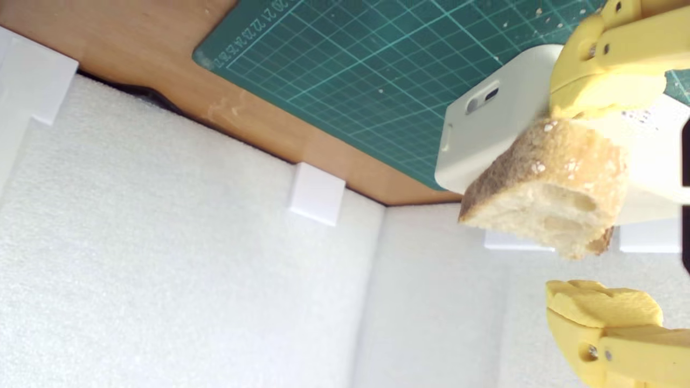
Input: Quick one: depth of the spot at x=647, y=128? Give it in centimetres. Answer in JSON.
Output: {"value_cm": 23.8}
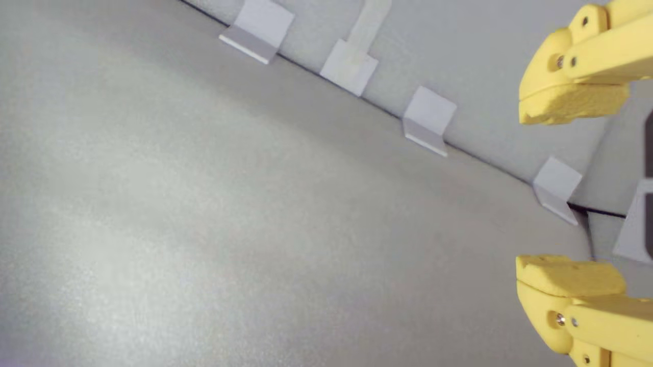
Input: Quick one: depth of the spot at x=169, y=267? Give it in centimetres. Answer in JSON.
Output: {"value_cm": 34.3}
